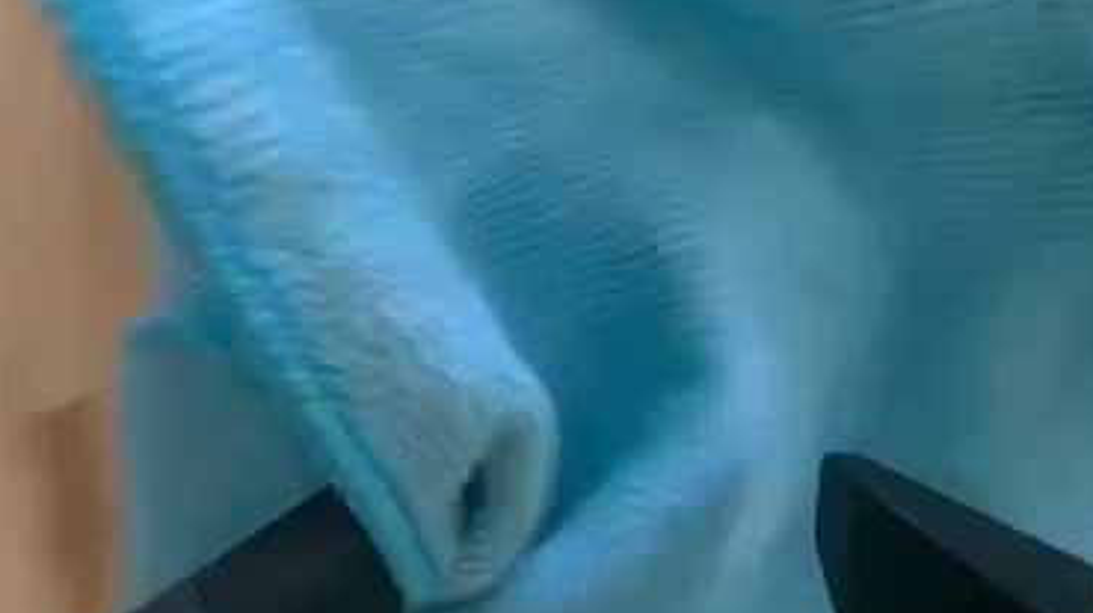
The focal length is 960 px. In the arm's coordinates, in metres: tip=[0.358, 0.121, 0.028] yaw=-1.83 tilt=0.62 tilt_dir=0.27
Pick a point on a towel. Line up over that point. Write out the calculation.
Towel: at (724, 134)
Spot straight below the gripper: (649, 494)
Gap right in the image ≈ 0.010 m
Gap up in the image ≈ 0.049 m
Image right, in the arm's axes = (cos(yaw), sin(yaw)) = (cos(-1.83), sin(-1.83)) = (-0.256, -0.967)
Image up, in the arm's axes = (-sin(yaw), cos(yaw)) = (0.967, -0.256)
Move = gap right × image right + gap up × image up = 0.010 × (-0.256, -0.967) + 0.049 × (0.967, -0.256) = (0.045, -0.022) m
Target = tip + move = (0.358, 0.121) + (0.045, -0.022) = (0.403, 0.099) m
Distance to move = √(0.045² + (-0.022)²) = 0.050 m
Already lined up (within 0.02 m)? 0.050 ≥ 0.02, so no
